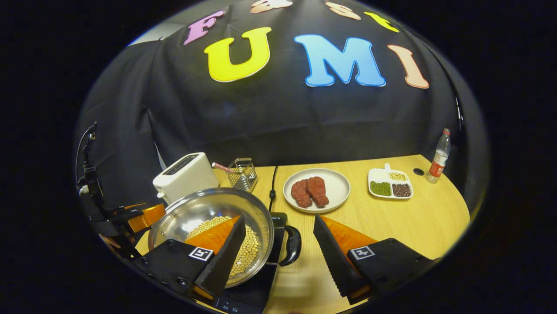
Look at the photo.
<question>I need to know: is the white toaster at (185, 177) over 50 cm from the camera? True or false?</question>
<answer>false</answer>
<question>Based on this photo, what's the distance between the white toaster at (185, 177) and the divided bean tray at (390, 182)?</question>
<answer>63.8 cm</answer>
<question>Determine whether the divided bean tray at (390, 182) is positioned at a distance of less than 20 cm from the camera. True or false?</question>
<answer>false</answer>
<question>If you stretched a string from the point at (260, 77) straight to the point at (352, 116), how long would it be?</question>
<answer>41.5 cm</answer>
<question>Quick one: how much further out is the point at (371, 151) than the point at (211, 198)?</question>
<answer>25.2 cm</answer>
